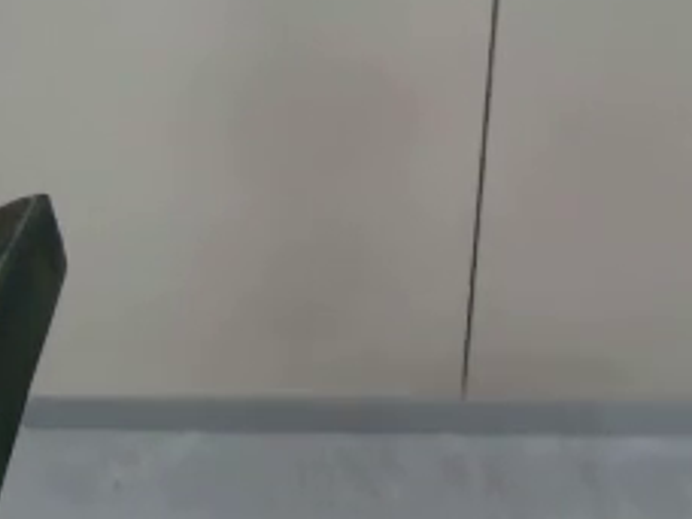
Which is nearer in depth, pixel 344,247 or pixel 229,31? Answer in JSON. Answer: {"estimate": "pixel 229,31"}
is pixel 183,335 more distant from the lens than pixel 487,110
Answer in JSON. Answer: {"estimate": true}
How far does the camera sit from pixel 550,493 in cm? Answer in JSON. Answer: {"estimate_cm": 83.5}
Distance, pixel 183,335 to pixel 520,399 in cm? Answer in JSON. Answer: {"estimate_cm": 26.8}
